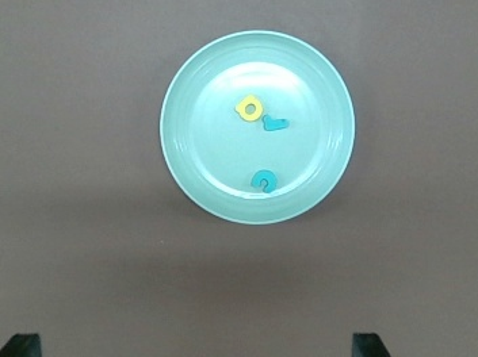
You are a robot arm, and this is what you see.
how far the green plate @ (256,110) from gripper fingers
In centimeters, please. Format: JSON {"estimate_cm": 39.8}
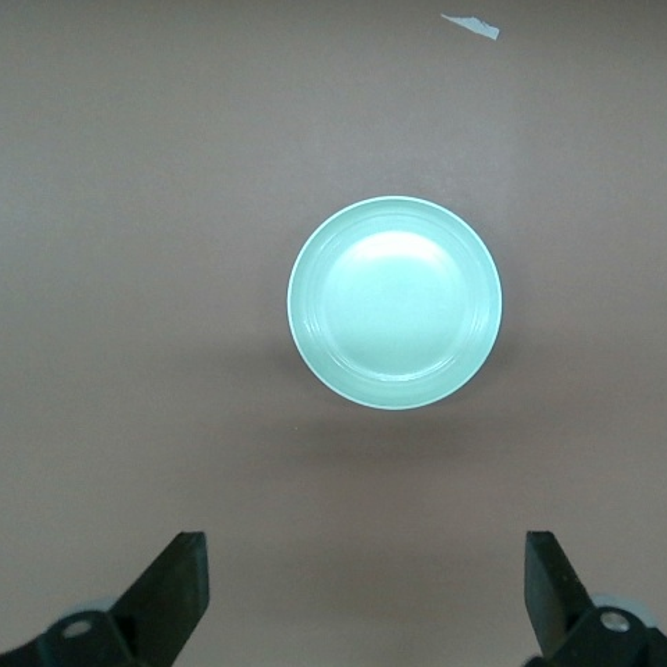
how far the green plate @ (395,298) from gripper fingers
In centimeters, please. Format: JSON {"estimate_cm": 36.5}
